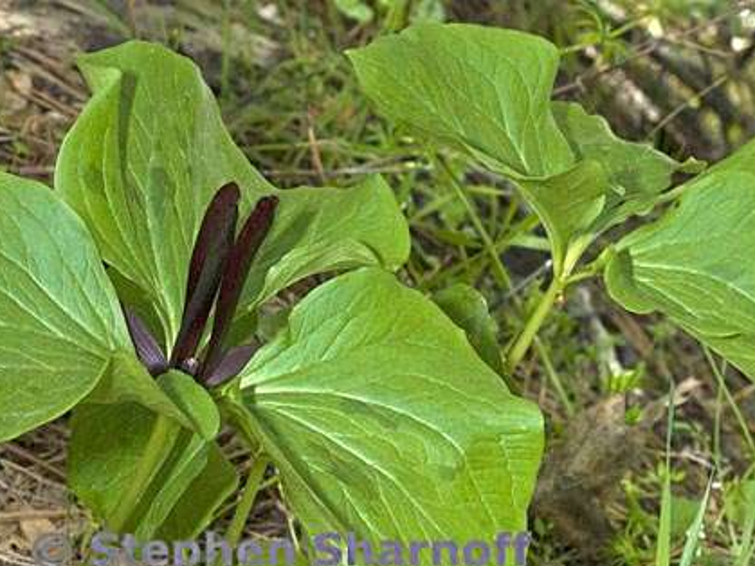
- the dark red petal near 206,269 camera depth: 0.837 metres
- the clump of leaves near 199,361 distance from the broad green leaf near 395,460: 0.094 metres
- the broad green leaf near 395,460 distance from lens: 0.821 metres
